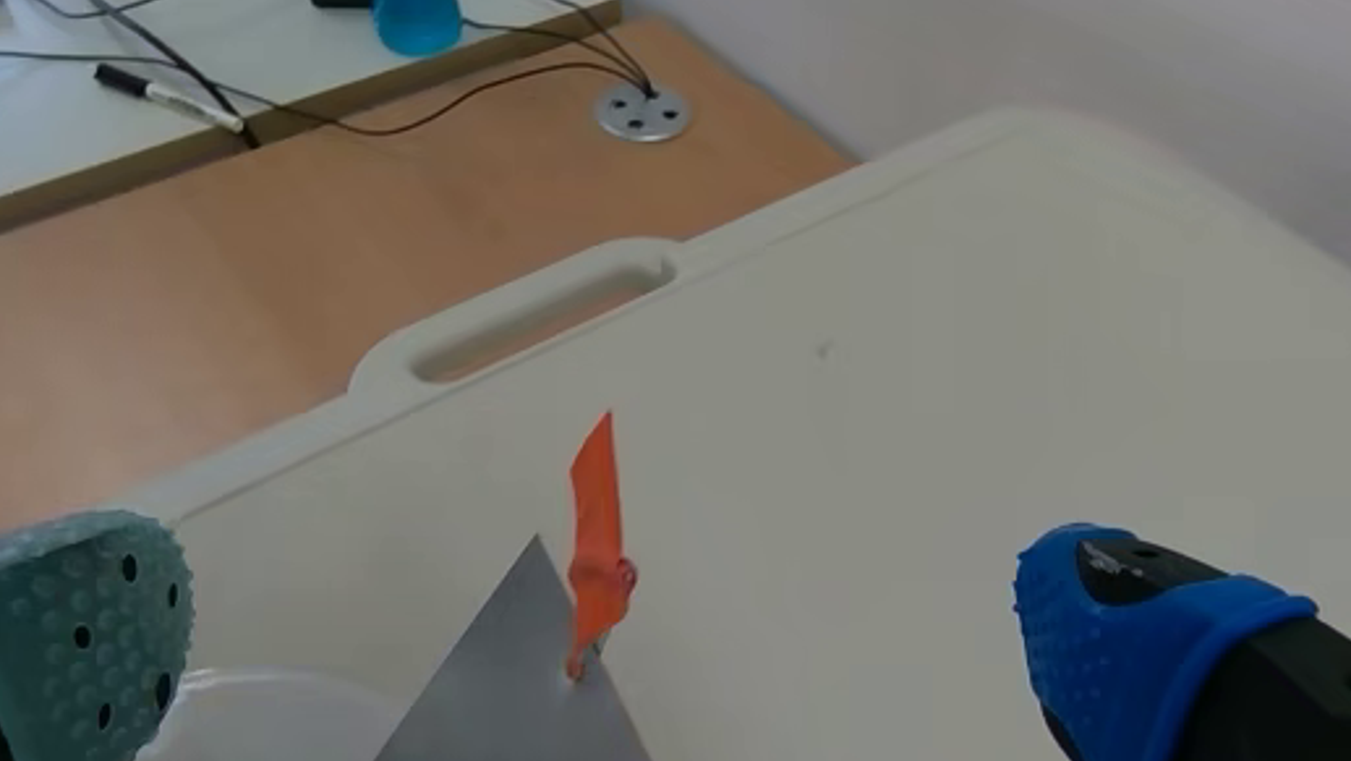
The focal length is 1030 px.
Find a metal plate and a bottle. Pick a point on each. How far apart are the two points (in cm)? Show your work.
Metal plate: at (638, 118), depth ≈ 78.2 cm
Bottle: at (416, 14), depth ≈ 79.3 cm
Gap in the image plane ≈ 19.6 cm
Depth gap = 79.3 − 78.2 = 1.1 cm
Total distance = √(gap in the image plane² + depth gap²) = √(19.6² + 1.1²) = 19.6 cm
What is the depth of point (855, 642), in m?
0.286
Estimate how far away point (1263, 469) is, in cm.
32.7
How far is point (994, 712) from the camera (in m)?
0.275
